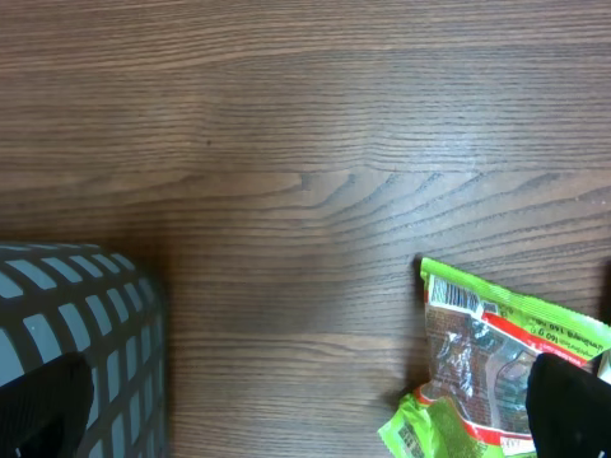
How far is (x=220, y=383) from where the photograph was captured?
1.071ft

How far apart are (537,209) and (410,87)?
130mm

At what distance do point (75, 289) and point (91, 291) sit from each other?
0.44 inches

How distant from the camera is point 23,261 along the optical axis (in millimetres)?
186

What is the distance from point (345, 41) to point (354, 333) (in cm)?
21.9

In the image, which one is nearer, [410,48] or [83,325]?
[83,325]

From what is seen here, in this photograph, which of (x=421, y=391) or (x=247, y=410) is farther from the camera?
(x=247, y=410)

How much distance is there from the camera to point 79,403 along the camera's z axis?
86mm

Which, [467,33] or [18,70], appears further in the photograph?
[18,70]

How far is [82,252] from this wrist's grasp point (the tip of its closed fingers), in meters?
0.200

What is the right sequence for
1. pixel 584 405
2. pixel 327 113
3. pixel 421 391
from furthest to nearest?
1. pixel 327 113
2. pixel 421 391
3. pixel 584 405

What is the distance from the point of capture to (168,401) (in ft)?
1.082

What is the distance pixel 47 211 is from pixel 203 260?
131 millimetres

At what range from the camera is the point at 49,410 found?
0.251 ft

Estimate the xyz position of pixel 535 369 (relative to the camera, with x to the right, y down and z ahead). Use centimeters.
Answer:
(5.1, 3.1, 9.1)

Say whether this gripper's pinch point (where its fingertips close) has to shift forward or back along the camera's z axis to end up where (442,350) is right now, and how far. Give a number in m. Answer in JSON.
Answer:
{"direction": "forward", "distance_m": 0.174}

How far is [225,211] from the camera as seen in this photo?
316 mm

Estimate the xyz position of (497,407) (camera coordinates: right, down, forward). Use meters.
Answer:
(0.128, 0.119, 0.274)

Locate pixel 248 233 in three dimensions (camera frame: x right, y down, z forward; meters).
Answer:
(-0.043, 0.003, 0.316)

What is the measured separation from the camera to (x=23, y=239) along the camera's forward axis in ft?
1.074

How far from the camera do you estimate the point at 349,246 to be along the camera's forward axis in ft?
1.026

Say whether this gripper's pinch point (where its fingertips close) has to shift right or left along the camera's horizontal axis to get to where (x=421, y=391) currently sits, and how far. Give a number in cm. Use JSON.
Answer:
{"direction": "right", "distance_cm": 8.1}

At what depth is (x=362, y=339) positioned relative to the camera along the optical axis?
1.041 ft

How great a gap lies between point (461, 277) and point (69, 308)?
0.244 meters

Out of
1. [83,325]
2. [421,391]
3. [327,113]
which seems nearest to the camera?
[83,325]

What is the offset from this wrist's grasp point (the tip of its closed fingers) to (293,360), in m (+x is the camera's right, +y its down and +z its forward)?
(-0.008, 0.069, 0.227)

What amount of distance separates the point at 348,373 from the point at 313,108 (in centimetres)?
20.3
